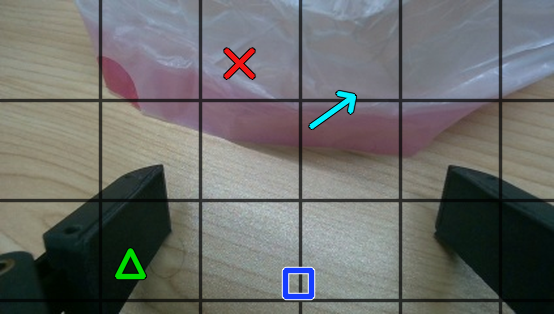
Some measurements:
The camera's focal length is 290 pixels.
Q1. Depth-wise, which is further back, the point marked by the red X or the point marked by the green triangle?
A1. point marked by the red X

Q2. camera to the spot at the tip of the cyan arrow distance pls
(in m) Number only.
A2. 0.09

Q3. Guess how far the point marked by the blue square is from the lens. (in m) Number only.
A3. 0.09

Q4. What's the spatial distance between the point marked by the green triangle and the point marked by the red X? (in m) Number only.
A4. 0.07

